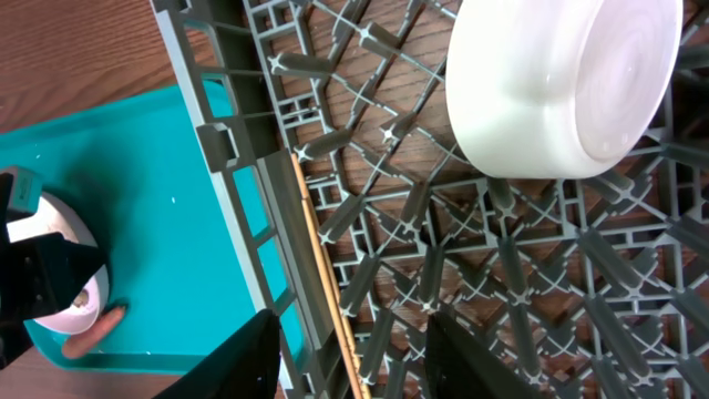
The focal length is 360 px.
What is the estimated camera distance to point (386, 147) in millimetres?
284

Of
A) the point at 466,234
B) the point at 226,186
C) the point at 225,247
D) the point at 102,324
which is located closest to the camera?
the point at 226,186

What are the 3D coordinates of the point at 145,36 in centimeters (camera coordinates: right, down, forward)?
(-18.7, -14.8, 32.5)

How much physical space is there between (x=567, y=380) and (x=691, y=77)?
23.0cm

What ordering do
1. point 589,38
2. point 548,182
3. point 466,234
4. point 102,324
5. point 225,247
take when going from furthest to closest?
point 102,324 > point 225,247 > point 466,234 > point 548,182 > point 589,38

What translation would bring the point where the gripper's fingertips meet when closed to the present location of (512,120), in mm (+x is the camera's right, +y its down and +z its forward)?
(67, -67, 53)

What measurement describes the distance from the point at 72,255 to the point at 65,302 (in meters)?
0.071

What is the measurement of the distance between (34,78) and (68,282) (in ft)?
0.756

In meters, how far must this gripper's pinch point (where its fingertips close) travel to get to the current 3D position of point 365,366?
0.176

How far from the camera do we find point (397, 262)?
0.984 feet

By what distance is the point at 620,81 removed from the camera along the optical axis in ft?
0.488

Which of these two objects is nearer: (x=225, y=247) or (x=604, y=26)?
(x=604, y=26)

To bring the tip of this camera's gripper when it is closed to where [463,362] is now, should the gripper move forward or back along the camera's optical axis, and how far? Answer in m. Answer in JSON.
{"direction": "back", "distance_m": 0.029}

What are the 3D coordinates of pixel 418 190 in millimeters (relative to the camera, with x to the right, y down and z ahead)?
(47, -6, 255)

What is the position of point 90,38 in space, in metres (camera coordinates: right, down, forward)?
(-0.252, -0.154, 0.343)

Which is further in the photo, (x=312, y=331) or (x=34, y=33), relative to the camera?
(x=34, y=33)

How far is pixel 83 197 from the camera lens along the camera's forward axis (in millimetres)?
399

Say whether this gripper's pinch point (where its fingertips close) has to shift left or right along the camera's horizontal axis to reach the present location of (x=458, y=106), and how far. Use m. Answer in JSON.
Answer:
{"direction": "right", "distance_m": 0.048}

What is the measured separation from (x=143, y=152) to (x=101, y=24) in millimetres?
123

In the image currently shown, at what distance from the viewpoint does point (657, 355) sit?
0.258 meters

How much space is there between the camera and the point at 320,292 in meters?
0.304

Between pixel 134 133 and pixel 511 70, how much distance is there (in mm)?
351

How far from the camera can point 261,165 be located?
25.7cm

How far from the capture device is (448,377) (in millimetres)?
76

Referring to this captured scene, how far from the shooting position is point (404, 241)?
0.281m

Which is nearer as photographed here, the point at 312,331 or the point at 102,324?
the point at 312,331

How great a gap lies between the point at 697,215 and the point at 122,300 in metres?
0.544
